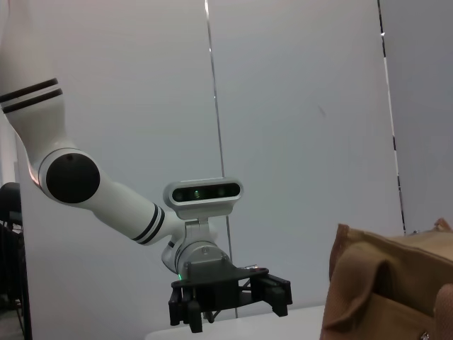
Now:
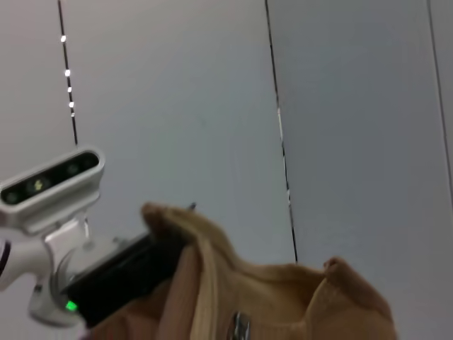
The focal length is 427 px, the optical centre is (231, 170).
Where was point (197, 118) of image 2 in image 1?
[315, 110]
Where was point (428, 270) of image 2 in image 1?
out of view
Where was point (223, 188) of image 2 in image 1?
[338, 171]
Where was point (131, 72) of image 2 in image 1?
[261, 71]
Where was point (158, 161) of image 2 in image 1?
[282, 146]
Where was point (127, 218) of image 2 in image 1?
[258, 194]
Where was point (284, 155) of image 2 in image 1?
[394, 142]
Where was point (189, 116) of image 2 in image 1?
[308, 108]
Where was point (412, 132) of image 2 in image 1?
out of view
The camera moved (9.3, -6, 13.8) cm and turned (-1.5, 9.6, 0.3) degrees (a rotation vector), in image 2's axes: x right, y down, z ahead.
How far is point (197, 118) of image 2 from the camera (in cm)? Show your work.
Same point in image 1: (315, 110)
Lens distortion: small
With the camera's turn undone = (315, 110) rotated by (1.5, -9.6, -0.3) degrees = (242, 99)
Parallax in x = 242 - 197 = 45 px
Pixels from centre = 242 - 231 = 11 px
Depth = (focal length · move right - pixels from centre · move ahead) / parallax = (427 · 9.3 - 11 · 13.8) / 45 = (3971.1 - 151.8) / 45 = 3819.3 / 45 = 84.9 cm
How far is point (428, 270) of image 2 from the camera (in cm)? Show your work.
Same point in image 1: out of view, so can't triangulate
Depth by eye ≈ 59.0 cm
